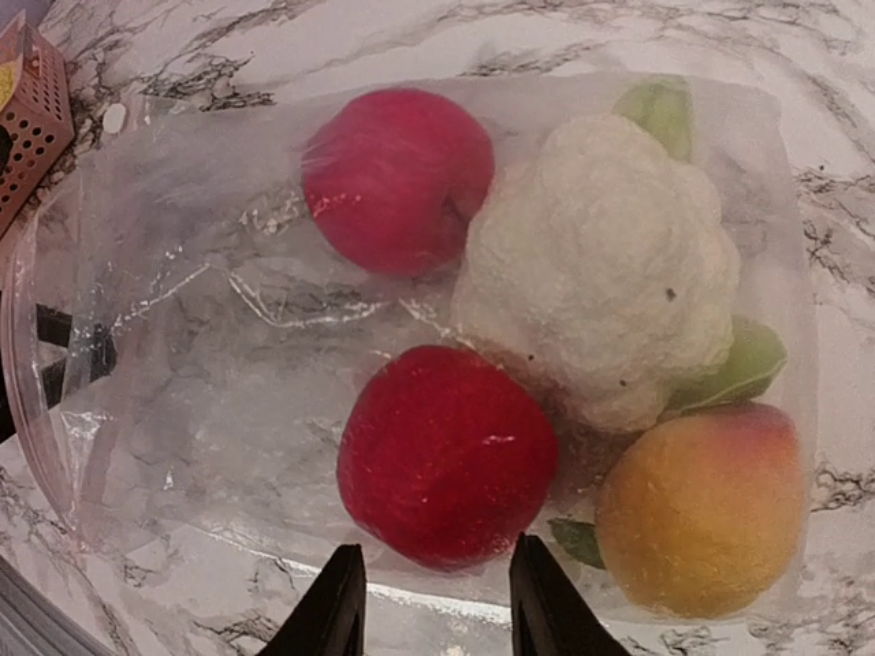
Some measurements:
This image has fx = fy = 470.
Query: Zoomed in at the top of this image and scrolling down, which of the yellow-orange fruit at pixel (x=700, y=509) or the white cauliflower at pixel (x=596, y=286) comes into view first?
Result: the white cauliflower
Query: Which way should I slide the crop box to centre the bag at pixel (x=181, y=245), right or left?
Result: left
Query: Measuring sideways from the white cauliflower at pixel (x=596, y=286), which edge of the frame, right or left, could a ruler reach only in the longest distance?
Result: left
